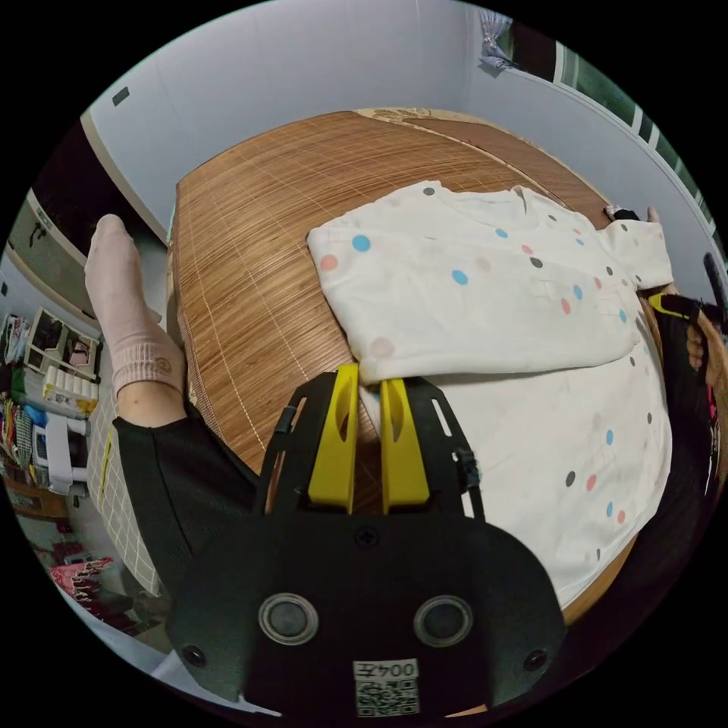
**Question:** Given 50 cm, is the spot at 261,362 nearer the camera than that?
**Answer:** Yep.

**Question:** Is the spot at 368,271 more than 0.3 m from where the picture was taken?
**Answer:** Nope.

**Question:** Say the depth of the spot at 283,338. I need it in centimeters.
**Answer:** 24.8 cm.

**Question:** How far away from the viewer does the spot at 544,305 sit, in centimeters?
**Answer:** 23.8 cm.

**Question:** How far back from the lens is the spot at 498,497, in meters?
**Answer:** 0.183 m.

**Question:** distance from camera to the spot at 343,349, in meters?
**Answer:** 0.242 m.

